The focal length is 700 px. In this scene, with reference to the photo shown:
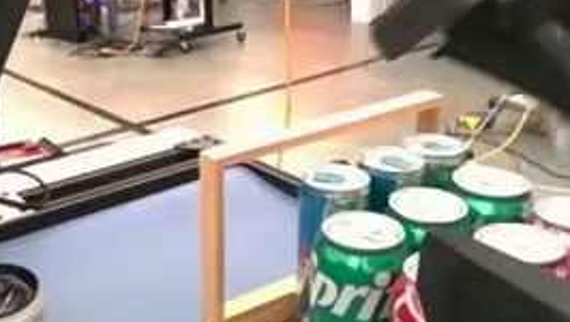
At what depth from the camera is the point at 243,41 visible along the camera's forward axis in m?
4.831

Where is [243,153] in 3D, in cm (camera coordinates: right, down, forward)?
(-3.3, -0.6, 52.6)

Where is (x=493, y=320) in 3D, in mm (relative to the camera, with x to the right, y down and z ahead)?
(25, 20, 95)

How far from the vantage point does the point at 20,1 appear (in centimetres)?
56.9

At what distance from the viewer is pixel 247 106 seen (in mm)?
3657

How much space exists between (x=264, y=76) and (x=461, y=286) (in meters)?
3.975

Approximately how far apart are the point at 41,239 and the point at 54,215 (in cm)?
3.9

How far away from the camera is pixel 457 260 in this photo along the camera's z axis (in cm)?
10.2

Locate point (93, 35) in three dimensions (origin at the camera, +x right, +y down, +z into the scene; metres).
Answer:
(-1.348, -0.885, 4.730)

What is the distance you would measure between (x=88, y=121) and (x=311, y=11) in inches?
101.51

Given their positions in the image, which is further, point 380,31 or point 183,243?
point 183,243

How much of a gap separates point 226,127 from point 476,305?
3.298 m

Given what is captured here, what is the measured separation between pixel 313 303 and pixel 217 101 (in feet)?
10.391

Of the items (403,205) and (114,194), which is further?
(114,194)

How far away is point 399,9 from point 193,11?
15.455 feet

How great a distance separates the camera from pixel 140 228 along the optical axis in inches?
29.85

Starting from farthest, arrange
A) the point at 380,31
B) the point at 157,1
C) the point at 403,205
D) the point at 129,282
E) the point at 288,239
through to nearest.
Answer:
the point at 157,1 > the point at 288,239 > the point at 129,282 > the point at 403,205 > the point at 380,31

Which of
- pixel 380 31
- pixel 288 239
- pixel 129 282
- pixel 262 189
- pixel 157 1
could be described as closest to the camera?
pixel 380 31

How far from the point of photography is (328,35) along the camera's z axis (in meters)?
4.974

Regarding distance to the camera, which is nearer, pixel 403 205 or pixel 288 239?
pixel 403 205

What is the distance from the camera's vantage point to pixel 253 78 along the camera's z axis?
13.253ft

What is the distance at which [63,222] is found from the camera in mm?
763

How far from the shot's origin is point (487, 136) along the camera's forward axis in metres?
3.309
